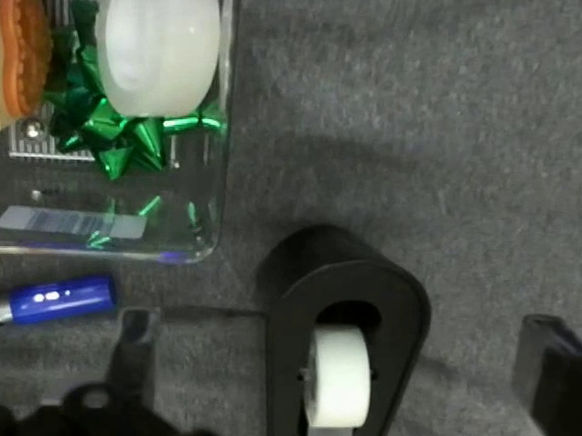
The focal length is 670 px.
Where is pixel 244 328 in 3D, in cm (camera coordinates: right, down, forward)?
(-2.2, 5.4, 32.1)

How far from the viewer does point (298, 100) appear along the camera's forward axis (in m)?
0.288

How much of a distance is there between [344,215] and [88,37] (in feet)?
0.435

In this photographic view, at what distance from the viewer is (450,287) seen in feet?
1.077

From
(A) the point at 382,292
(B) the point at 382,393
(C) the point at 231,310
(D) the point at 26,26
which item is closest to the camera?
(D) the point at 26,26

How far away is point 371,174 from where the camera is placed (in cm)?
30.3

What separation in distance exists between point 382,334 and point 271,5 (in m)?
0.138

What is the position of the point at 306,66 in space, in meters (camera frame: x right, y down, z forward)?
(0.006, -0.062, 0.284)

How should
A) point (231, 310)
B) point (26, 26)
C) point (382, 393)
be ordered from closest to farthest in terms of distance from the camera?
1. point (26, 26)
2. point (382, 393)
3. point (231, 310)

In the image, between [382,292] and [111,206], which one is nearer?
[382,292]

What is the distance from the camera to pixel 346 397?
0.868 feet

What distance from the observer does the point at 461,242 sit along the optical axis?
321mm

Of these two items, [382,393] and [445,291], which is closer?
[382,393]

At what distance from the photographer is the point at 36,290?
0.962 feet

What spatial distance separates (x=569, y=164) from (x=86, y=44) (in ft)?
0.702

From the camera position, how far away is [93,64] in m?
0.252

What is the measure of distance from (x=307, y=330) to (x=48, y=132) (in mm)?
135

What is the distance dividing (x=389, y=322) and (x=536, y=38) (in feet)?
0.437

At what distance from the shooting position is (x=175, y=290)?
0.310 metres

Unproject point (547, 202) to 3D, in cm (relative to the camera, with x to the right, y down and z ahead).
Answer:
(11.5, -0.6, 31.9)

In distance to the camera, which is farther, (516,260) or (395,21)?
(516,260)

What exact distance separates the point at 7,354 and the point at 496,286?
237mm

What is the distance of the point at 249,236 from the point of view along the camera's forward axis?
30.5cm
